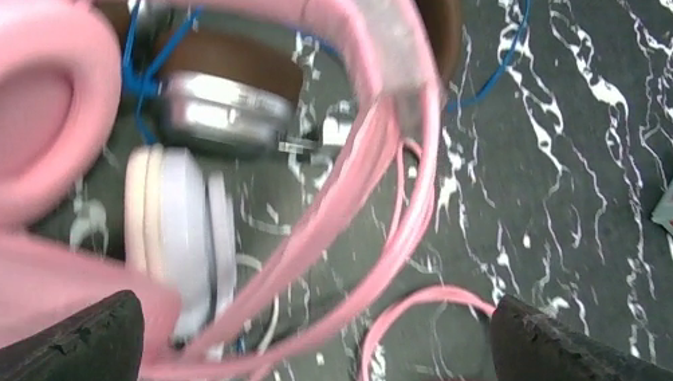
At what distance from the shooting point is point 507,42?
1.282ft

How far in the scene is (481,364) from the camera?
361 mm

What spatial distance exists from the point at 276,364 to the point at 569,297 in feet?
0.66

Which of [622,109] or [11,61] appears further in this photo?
[622,109]

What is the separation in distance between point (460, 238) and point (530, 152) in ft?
0.25

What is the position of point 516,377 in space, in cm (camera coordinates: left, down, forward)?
(-4.0, 4.1, 12.6)

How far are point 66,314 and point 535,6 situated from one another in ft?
1.16

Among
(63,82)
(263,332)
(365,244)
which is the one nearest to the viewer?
(63,82)

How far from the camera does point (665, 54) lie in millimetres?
427

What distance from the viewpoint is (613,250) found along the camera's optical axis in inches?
15.64

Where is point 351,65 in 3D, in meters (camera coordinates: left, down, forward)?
(-0.005, -0.040, 0.191)

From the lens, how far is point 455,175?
0.37m

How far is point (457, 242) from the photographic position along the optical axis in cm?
36.5

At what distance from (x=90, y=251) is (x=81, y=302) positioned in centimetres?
14.3

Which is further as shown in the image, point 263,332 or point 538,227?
point 538,227

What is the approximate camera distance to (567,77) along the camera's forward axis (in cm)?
40.1

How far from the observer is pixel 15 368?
0.09 meters

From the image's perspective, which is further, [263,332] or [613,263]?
[613,263]

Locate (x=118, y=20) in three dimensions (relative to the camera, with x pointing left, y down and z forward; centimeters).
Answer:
(9.6, -7.4, 25.9)

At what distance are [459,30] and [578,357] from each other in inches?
10.91

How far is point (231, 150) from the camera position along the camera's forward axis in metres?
0.29

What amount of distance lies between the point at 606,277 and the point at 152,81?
0.32 m

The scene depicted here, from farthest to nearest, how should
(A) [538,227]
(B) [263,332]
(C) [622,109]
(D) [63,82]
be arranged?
(C) [622,109]
(A) [538,227]
(B) [263,332]
(D) [63,82]
